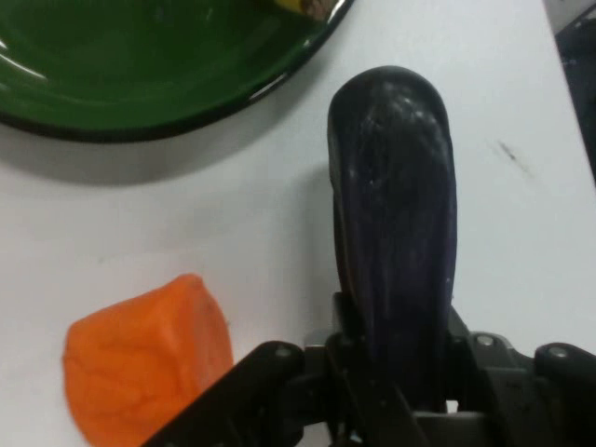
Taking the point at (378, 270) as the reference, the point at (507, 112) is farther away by 4.1 inches.
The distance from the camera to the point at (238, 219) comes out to 9.8 inches.
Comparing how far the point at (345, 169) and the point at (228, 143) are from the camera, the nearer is the point at (345, 169).
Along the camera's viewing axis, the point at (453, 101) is 10.0 inches out.
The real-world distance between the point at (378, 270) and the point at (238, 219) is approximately 4.4 inches.
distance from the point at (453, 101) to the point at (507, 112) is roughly 0.9 inches
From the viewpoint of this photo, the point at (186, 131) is 9.4 inches away.
